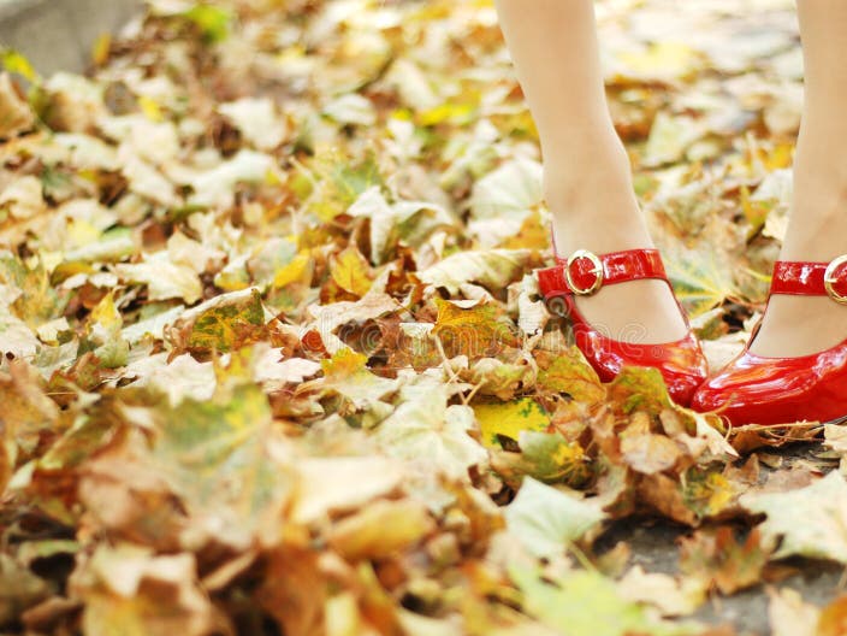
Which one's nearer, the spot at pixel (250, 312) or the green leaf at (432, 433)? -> The green leaf at (432, 433)
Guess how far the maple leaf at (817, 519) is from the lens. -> 71.9 cm
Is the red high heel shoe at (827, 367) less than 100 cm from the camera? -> Yes
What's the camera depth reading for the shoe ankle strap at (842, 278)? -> 87.1 cm
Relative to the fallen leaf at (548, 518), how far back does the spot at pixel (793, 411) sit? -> 14.5 cm
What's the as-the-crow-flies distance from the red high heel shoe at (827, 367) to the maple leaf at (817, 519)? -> 17.4 cm
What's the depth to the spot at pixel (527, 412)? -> 82.9 cm
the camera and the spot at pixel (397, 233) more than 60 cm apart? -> Yes
